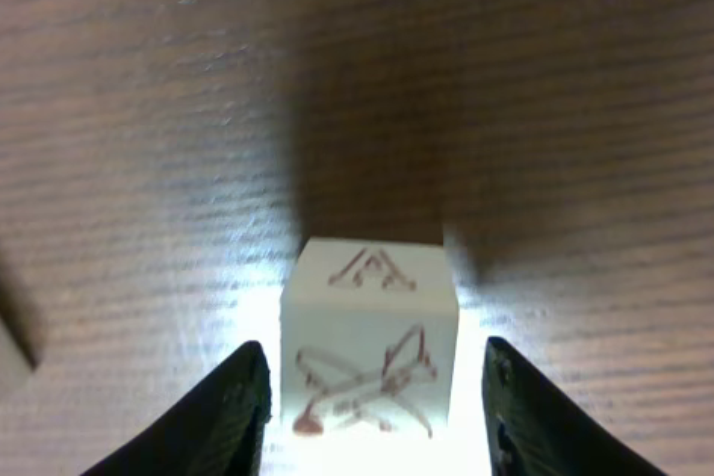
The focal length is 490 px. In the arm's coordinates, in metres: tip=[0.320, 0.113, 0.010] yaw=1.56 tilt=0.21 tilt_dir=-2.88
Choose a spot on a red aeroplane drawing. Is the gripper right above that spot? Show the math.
Red aeroplane drawing: pixel (371, 363)
Going straight down, the gripper lands at: (365, 382)
Error right in the image ≈ 0.002 m
Error up in the image ≈ 0.010 m
Image right, in the arm's axes = (cos(yaw), sin(yaw)) = (cos(1.56), sin(1.56)) = (0.011, 1.000)
Image up, in the arm's axes = (-sin(yaw), cos(yaw)) = (-1.000, 0.011)
Move = error right × image right + error up × image up = 0.002 × (0.011, 1.000) + 0.010 × (-1.000, 0.011) = (-0.010, 0.002) m
New position = tip + move = (0.320, 0.113) + (-0.010, 0.002) = (0.310, 0.115) m
Distance to move = √((-0.010)² + 0.002²) = 0.010 m
Lined up (within 0.02 m)? 0.010 < 0.02, so yes
